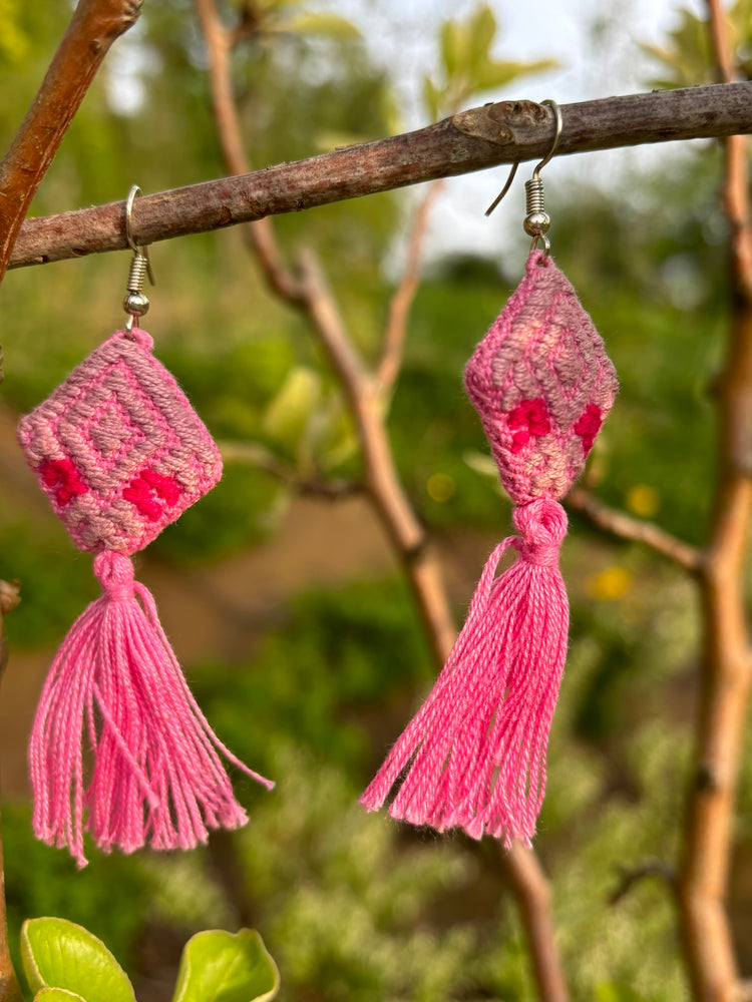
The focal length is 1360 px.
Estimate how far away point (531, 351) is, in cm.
16.7
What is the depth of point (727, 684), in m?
0.275
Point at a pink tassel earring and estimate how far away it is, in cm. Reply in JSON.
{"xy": [526, 602], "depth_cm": 17.0}
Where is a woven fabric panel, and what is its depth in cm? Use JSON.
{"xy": [120, 448], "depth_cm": 17.0}
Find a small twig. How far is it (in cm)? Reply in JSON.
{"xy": [404, 294], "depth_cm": 31.2}
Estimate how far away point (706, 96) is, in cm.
15.5
